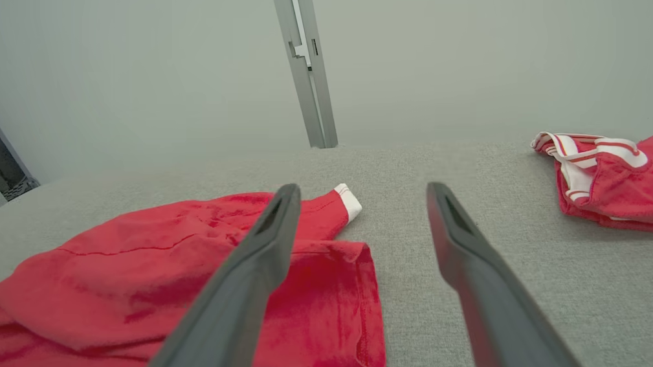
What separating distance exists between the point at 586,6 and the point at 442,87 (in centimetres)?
30.9

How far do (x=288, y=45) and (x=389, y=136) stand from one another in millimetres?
319

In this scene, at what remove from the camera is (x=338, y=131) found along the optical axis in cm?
81.0

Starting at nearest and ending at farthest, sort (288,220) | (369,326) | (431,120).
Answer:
(288,220)
(369,326)
(431,120)

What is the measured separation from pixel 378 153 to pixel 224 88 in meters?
0.520

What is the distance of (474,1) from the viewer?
0.596 m

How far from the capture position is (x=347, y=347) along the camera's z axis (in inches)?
8.38

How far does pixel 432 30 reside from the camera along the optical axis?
2.099ft

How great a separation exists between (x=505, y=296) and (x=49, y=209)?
631 mm

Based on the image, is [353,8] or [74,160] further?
[74,160]

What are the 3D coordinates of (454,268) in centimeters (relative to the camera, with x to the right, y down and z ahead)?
(3.4, 2.2, 8.2)

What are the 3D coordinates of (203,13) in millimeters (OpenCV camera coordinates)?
(-277, -383, 719)

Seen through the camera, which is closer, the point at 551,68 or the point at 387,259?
the point at 387,259

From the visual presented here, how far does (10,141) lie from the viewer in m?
1.042

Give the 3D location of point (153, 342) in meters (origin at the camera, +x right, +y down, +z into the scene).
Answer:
(-0.120, 0.110, 0.232)

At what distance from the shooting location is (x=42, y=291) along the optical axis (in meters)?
0.259

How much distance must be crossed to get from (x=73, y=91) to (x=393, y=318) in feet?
3.465

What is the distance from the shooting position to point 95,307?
25.0cm

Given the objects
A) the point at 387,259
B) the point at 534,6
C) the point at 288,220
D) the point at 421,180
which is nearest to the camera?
the point at 288,220

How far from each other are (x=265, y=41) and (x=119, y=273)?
620 mm

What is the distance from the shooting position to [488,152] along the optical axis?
40.5 cm

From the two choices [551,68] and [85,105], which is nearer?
[551,68]

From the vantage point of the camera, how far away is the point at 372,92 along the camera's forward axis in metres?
0.737
